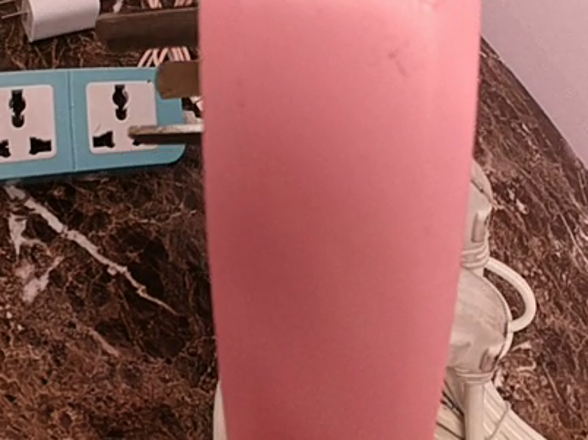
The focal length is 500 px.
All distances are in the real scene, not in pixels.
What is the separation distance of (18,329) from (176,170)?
4.70 inches

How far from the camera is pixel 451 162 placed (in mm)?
49

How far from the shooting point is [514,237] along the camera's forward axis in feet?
1.251

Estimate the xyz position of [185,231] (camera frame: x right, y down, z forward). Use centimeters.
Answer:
(-5.7, 0.6, 25.6)

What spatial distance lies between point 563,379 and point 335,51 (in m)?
0.389

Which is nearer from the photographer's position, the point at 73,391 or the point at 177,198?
the point at 73,391

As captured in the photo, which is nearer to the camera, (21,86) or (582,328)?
(21,86)

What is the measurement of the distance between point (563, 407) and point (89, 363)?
0.335 meters

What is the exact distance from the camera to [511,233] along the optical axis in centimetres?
38.2

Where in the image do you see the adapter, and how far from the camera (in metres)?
(54, 3), 0.244 metres

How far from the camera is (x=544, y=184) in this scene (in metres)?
0.441

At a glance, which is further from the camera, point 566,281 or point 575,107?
point 575,107

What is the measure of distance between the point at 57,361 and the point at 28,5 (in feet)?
0.636

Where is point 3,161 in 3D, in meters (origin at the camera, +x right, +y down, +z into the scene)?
(-0.128, -0.025, 0.194)

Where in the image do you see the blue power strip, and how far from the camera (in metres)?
(19, 126), 0.198 metres

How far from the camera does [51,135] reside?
0.206m

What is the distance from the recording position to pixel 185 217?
260mm

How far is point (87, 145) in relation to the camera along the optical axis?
0.214m

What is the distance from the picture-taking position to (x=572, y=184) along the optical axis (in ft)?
1.543
